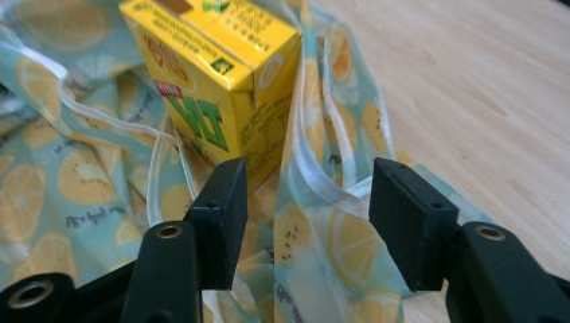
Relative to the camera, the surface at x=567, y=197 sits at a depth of 8.1 inches.
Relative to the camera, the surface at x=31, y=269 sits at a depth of 6.5 inches.
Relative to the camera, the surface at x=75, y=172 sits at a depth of 7.3 inches.
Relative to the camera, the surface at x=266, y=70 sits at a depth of 4.4 inches.
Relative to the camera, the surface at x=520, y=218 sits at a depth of 7.7 inches.
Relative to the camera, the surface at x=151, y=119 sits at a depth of 8.2 inches.
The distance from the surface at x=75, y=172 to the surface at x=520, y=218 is 11.6 inches.
